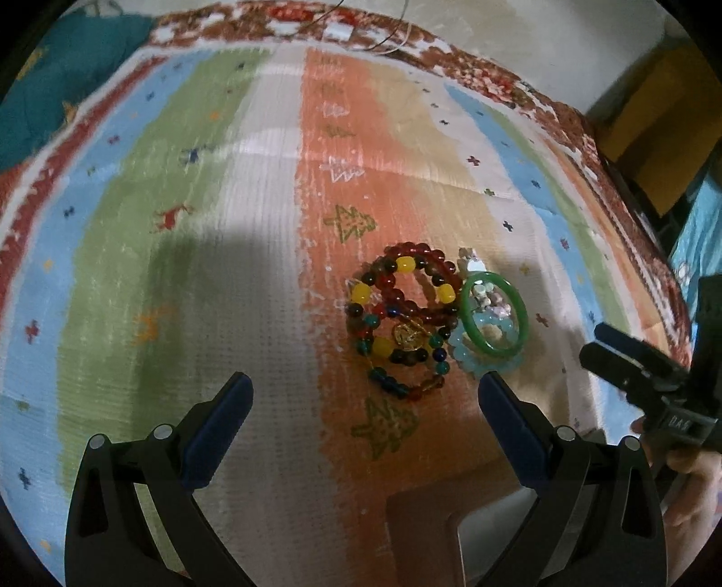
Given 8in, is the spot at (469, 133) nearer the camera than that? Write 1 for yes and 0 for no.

0

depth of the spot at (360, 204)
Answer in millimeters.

Around 226mm

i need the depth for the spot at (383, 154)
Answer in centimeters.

Around 27.2cm

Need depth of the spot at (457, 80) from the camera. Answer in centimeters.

Around 54.5cm

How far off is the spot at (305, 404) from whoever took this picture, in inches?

Around 5.7in

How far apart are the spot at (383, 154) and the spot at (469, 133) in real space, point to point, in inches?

Around 8.9in

